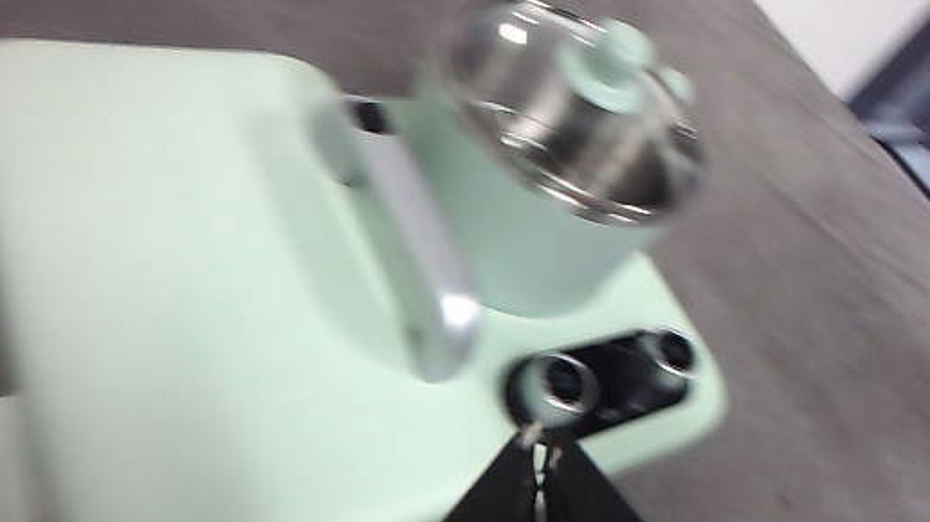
sideways move needed to align with the lid @ (565, 96)?
Answer:
right: 1.2 centimetres
depth of the lid @ (565, 96)
A: 43.6 centimetres B: 87.2 centimetres
Answer:
A
